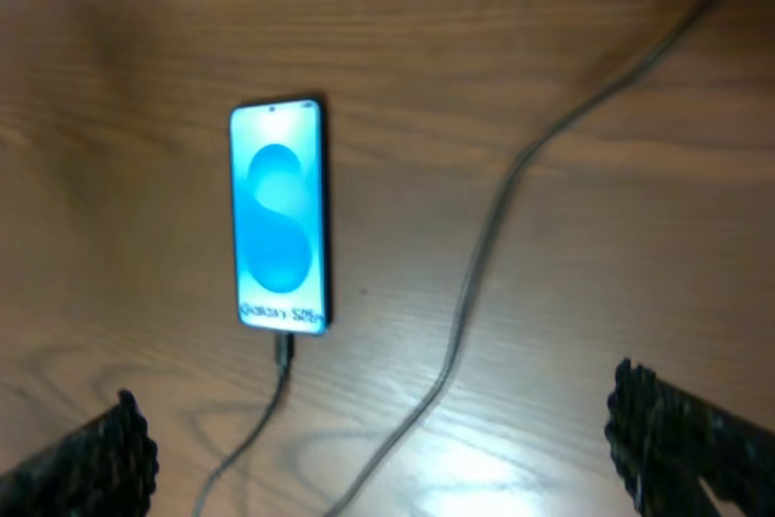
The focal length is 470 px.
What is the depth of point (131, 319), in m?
0.400
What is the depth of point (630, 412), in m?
0.083
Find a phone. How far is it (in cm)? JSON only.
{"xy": [279, 177], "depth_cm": 31.6}
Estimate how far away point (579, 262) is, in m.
0.258
